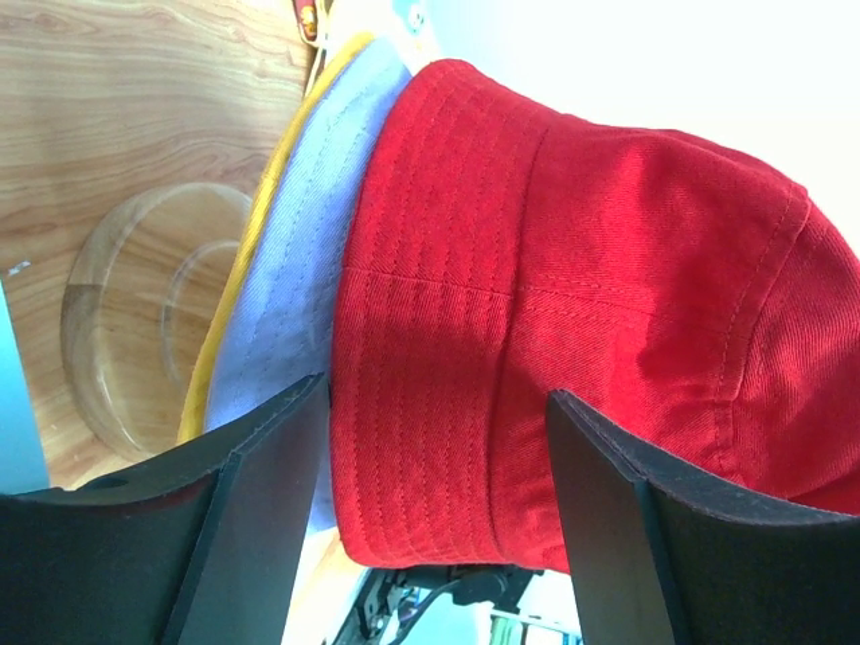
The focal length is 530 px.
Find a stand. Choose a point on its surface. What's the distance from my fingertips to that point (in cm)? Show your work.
Where the fingertips would meet: pixel (435, 392), depth: about 14.9 cm
Stand: pixel (135, 309), depth: about 22.9 cm
Ahead = object depth - fingertip depth = 22.9 - 14.9 = 8.0 cm
Right of the fingertips: about -13.3 cm
Down from the fingertips: about -2.6 cm
Total distance = sqrt(ahead^2 + right^2 + down^2) = sqrt(8.0^2 + (-13.3)^2 + (-2.6)^2) = 15.7 cm
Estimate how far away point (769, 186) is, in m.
0.14
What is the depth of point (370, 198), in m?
0.15
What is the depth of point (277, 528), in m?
0.11
